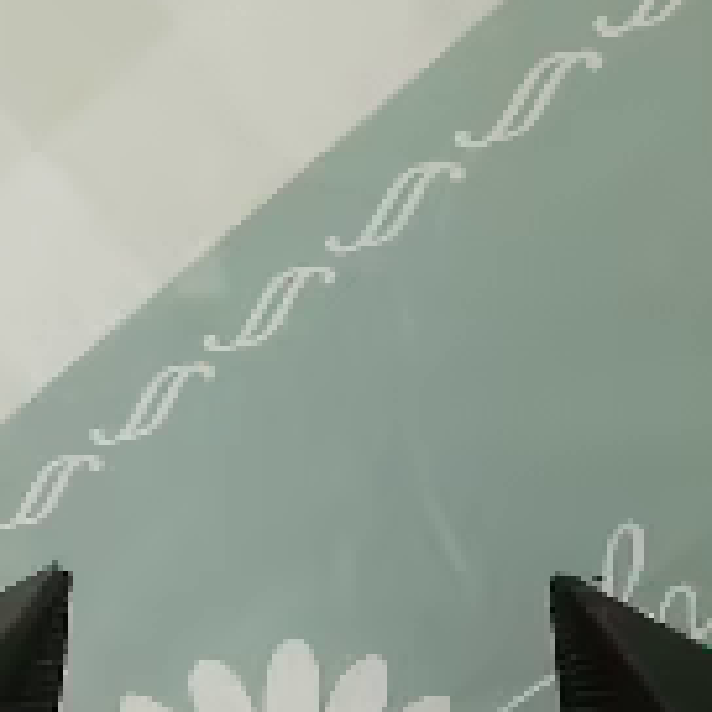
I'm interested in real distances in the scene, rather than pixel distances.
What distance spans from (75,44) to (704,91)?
0.131 m

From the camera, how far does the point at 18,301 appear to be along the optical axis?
0.282 m

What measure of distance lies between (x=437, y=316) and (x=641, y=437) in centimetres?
5.6

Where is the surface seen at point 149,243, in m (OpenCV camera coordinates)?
(-0.046, -0.025, 0.278)

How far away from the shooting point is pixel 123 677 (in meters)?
0.311

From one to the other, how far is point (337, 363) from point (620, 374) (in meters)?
0.064

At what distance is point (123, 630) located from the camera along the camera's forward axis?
1.008ft

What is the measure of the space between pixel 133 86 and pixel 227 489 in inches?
3.71

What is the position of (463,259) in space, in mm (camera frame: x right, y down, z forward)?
(24, -21, 278)

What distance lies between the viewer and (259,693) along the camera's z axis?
0.312m

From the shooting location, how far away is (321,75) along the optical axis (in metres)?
0.267

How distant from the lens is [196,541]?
300mm

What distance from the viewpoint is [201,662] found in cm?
31.0

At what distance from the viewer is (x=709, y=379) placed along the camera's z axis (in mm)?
286

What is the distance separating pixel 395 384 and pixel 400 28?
3.06 inches

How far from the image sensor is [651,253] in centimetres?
27.7

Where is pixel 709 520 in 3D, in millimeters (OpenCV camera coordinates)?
(83, 39, 297)

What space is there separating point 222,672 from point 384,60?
0.153m
